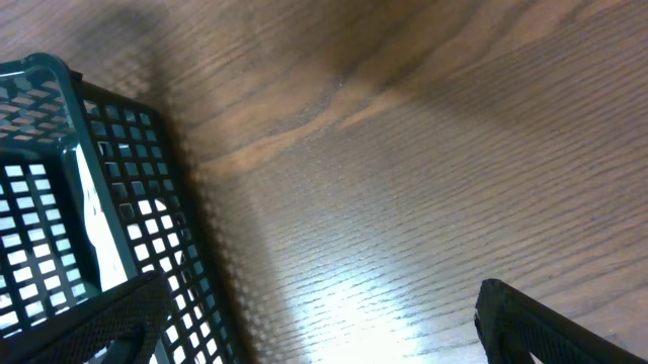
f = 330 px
Looking at the gripper, is the dark basket at (153, 182) off to its left or its right?

left

Please estimate how far the dark basket at (153, 182) lies ahead of the gripper tips along its pointing axis. Give it in centimeters. Round it.

12

